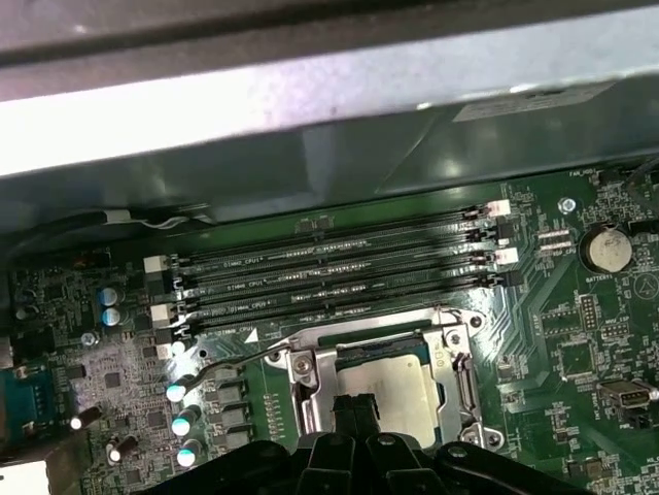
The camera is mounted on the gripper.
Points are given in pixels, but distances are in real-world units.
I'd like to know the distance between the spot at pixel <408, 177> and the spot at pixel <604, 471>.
16.9 centimeters

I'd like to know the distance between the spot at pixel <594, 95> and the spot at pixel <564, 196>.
12.1 centimeters

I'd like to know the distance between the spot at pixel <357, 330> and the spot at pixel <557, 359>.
9.7 centimeters

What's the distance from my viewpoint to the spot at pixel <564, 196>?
19.3 centimeters

